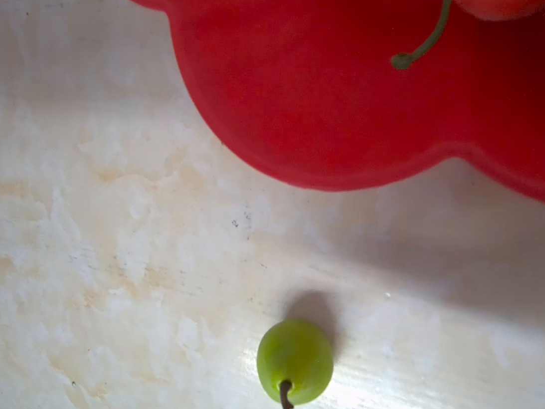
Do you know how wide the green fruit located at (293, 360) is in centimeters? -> 3.0 centimeters.
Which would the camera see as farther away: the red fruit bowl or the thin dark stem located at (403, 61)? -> The red fruit bowl.
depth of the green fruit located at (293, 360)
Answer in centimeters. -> 12.4 centimeters.
